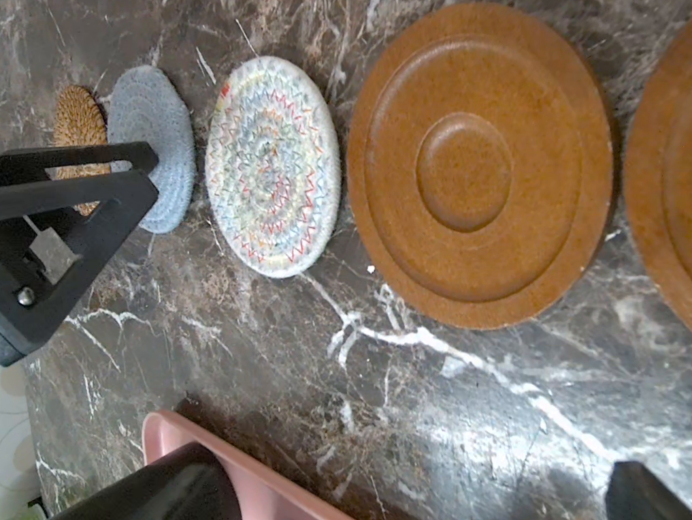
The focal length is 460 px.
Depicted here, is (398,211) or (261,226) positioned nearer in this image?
(398,211)

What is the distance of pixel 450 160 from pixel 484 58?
0.118ft

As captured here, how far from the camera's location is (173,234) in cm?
33.7

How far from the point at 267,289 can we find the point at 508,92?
176mm

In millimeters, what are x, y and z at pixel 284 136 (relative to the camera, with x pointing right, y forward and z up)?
(-29, 229, 57)

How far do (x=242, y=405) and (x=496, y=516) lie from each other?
0.177 meters

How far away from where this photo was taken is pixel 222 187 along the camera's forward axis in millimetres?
274

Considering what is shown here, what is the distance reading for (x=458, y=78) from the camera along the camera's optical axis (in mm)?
156

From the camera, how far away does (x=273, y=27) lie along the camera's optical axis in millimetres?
232

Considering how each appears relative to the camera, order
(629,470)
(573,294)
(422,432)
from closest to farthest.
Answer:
(629,470), (573,294), (422,432)

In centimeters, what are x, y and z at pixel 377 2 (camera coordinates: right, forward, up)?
(1.4, 18.5, 10.1)

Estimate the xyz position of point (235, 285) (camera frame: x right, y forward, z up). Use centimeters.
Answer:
(-6.4, 29.5, -1.4)

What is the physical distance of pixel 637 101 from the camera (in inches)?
4.94

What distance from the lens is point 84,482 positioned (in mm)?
566

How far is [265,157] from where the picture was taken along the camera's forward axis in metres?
0.243

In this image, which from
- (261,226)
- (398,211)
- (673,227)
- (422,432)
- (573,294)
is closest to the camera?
(673,227)

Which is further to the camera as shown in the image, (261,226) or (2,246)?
(261,226)

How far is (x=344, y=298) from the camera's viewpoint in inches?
9.07

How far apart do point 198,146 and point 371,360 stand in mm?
168

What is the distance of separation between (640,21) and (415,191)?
0.304 ft

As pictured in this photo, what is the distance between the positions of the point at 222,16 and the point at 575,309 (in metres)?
0.232

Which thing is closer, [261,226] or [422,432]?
[422,432]

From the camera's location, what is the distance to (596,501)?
6.22 inches
